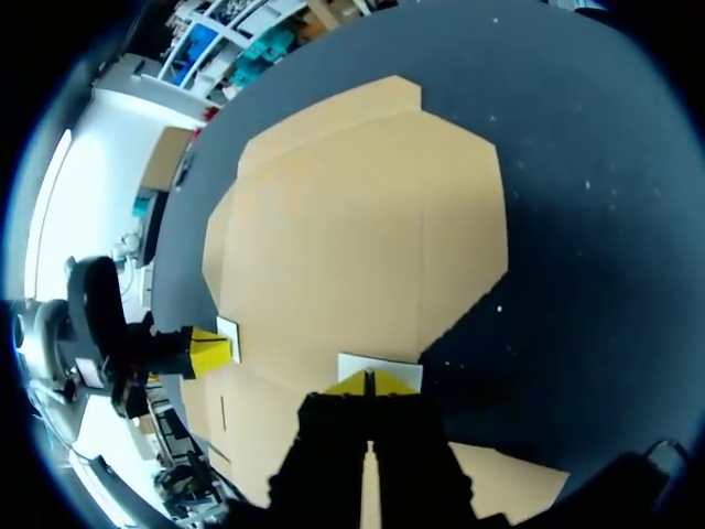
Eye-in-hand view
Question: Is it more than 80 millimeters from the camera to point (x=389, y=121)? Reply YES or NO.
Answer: YES

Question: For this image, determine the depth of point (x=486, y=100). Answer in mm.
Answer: approximately 88 millimeters

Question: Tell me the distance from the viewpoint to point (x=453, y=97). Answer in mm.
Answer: approximately 97 millimeters

